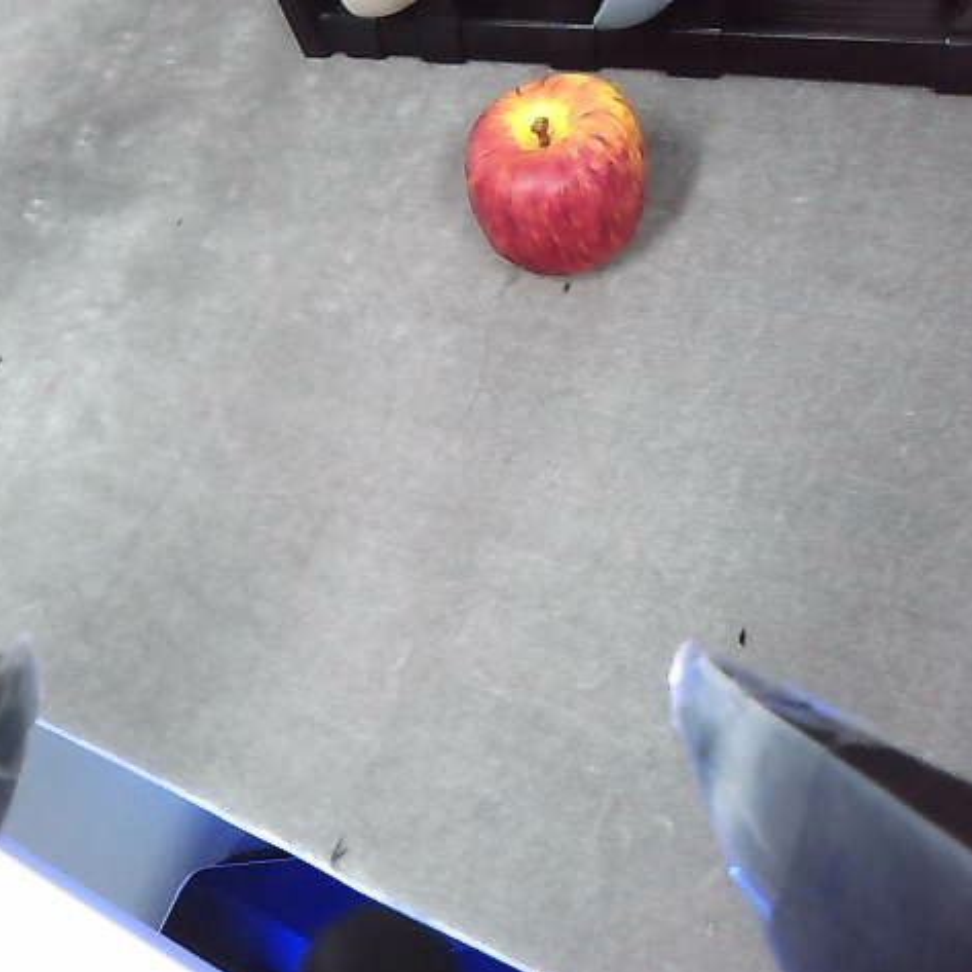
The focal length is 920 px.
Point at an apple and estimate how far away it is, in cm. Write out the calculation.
Location: (555, 148)
Edge pixels: (554, 75), (554, 272)
Apparent size = 272 - 75 = 197 px
Actual size ~ 7.5 cm
Distance = focal length * actual size / apparent size = 920 * 7.5 / 197 = 35.0 cm
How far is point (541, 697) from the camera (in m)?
0.336
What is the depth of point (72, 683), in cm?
40.3
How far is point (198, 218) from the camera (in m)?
0.491
